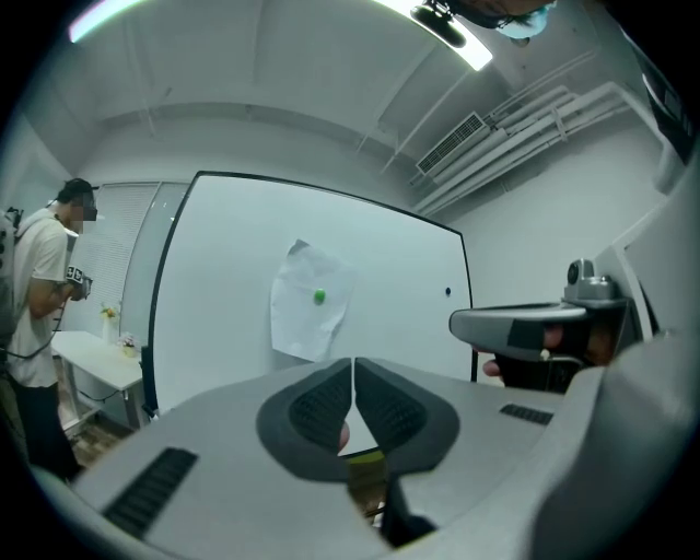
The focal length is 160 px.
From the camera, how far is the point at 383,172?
1949 mm

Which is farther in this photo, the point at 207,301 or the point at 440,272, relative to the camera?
the point at 440,272

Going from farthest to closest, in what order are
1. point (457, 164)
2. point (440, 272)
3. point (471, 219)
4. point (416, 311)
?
point (471, 219) > point (457, 164) > point (440, 272) > point (416, 311)

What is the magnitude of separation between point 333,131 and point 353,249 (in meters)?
1.998

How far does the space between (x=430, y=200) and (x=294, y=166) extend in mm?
1635

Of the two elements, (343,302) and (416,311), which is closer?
(343,302)

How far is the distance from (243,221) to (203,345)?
1.118 feet

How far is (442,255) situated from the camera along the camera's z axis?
657 mm

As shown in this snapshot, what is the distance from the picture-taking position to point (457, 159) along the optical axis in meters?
1.367

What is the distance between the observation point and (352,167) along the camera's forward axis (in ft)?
5.862

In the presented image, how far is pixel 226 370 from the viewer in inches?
12.31

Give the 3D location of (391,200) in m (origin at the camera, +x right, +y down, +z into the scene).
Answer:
(0.500, -0.967, 1.911)

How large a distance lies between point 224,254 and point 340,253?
32.2 cm

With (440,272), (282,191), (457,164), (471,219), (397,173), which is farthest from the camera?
(397,173)

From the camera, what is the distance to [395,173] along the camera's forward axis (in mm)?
2058

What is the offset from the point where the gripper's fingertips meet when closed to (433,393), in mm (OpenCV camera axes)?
(28, -4, -52)

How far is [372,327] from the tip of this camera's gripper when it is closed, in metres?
0.376

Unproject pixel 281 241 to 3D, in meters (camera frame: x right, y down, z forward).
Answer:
(-0.191, -0.103, 0.431)

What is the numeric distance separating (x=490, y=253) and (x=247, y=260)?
2.216m

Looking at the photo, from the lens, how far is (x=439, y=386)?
6.3cm

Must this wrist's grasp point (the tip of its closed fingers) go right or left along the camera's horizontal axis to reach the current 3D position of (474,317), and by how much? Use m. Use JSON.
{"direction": "right", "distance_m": 0.084}

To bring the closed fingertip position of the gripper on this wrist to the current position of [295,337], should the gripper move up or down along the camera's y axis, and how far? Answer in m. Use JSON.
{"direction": "down", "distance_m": 0.094}

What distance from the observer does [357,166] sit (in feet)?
5.965

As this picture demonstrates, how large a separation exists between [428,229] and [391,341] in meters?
0.494

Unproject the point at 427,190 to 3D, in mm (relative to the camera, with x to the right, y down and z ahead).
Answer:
(1077, -1237, 2050)

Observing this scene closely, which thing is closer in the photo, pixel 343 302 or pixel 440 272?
pixel 343 302

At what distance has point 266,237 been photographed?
1.370 ft
